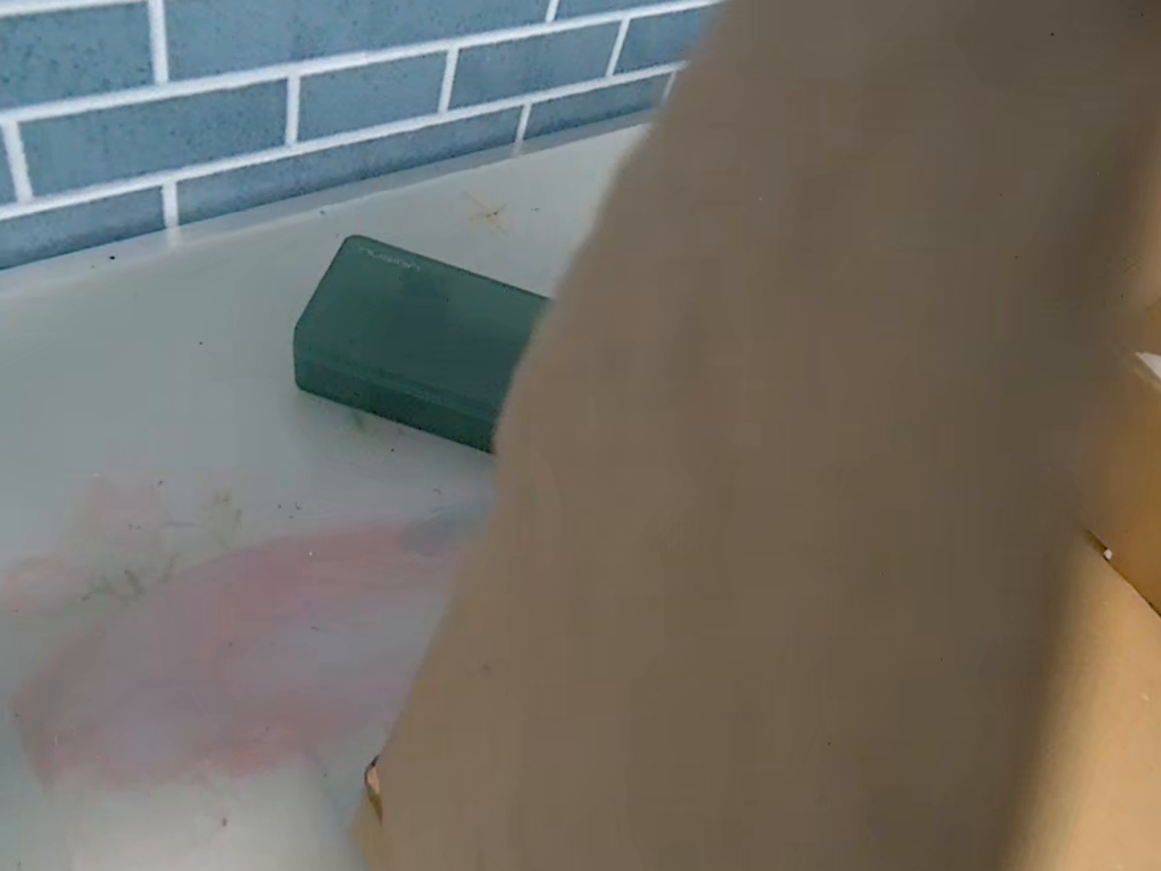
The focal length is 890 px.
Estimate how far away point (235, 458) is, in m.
0.336
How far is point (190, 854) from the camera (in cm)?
25.0
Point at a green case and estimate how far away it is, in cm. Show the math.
Position in the image: (411, 334)
Endpoints: (386, 418), (438, 261)
Apparent size = sqrt((438 - 386)^2 + (418 - 261)^2) = 165 px
Real size ≈ 7.0 cm
Distance from the camera = focal length * real size / apparent size = 890 * 7.0 / 165 = 37.8 cm
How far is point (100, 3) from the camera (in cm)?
34.9
